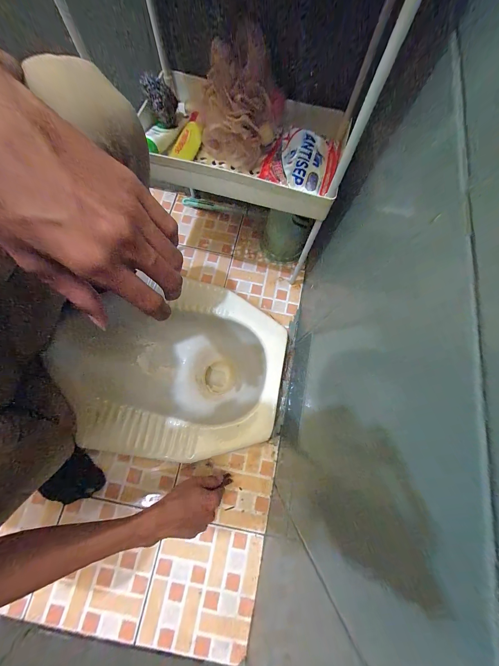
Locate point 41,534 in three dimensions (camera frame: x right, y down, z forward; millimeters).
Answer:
(-293, 283, 333)

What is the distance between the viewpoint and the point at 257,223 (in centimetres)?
63.0

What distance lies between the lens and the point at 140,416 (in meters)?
0.48

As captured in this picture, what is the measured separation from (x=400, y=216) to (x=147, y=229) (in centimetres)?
42.3

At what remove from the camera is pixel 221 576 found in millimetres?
454

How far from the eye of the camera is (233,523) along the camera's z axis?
0.48m

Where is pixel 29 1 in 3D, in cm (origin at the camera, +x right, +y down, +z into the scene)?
(-24.5, -36.9, 26.3)

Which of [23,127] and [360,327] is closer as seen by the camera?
[23,127]

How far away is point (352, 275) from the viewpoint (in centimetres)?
50.8

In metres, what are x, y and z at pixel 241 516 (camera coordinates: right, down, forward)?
(-0.015, 0.373, 0.483)

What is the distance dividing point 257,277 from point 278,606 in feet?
2.25

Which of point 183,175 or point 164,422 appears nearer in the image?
point 183,175

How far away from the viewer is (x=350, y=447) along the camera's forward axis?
0.49 m

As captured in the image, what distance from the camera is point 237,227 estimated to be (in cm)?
66.3

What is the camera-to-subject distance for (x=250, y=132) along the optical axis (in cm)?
38.9

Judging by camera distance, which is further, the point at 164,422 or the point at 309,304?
the point at 309,304

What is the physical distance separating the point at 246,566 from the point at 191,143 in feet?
2.63

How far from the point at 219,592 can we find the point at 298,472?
0.26 metres

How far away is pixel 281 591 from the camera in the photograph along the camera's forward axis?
44.6 centimetres

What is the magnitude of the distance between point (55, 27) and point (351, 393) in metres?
0.71

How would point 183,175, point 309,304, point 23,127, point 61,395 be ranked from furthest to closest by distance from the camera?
point 309,304 > point 61,395 > point 183,175 > point 23,127

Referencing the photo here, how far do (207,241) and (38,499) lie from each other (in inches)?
26.88

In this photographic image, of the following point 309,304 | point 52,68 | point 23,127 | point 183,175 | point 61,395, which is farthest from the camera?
point 309,304
